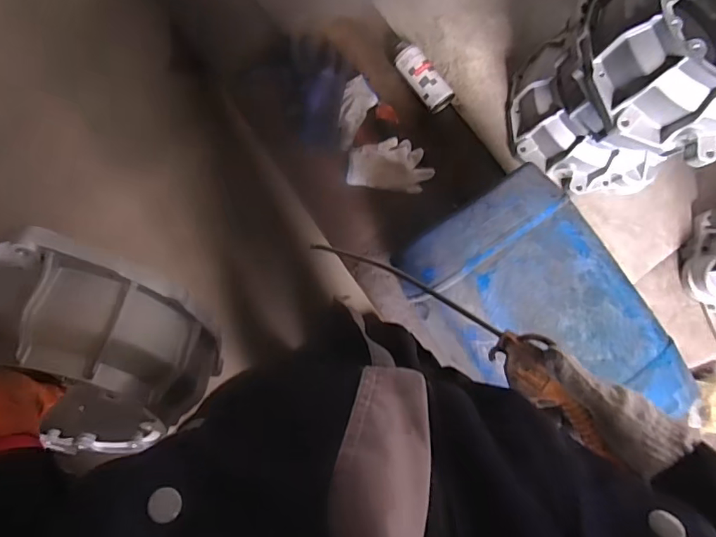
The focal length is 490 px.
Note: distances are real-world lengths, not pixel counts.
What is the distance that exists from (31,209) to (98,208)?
0.173 m

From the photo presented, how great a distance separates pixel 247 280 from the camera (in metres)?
1.310

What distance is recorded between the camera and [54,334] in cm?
48.6

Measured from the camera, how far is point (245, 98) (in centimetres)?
99.4

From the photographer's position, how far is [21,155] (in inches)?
50.91

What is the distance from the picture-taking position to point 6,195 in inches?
50.26

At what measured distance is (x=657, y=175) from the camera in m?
1.020

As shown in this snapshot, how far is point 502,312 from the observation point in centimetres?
74.1

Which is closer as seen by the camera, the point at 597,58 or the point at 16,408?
the point at 16,408

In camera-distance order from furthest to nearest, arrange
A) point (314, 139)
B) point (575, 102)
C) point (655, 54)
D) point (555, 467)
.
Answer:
1. point (314, 139)
2. point (575, 102)
3. point (655, 54)
4. point (555, 467)

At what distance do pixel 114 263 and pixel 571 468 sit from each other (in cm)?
46.9

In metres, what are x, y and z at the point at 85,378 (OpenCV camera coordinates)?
(-0.273, 0.110, 0.482)

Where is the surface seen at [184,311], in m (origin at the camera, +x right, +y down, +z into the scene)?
(-0.206, 0.050, 0.571)

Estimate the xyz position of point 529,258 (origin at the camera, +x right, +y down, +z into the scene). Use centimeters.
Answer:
(26.6, -1.6, 76.3)

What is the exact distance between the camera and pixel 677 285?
1.027 metres

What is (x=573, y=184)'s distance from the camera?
1003 mm

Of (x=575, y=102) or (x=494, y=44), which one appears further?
(x=494, y=44)

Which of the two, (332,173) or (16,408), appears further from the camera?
(332,173)

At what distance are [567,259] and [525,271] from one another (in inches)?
2.87

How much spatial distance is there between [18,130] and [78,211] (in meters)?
0.279

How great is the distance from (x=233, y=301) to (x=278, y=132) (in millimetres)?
526

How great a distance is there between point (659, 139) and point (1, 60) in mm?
1556

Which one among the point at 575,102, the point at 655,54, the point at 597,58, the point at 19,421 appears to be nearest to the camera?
the point at 19,421
